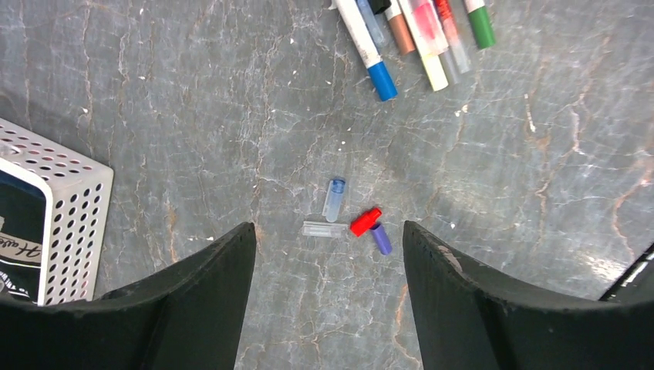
- State the lateral offset of the purple cap at <378, 230> with respect to the gripper tips.
- 0.047m right
- The blue cap at <382, 81> — how far ahead of the fingertips along the approach axis?
- ~0.164m
- Find the left/right offset of the blue cap at <382, 81> relative to the tips of the gripper.
- 0.045m right
- how far ahead along the gripper direction is the purple cap at <378, 230>
- ~0.092m
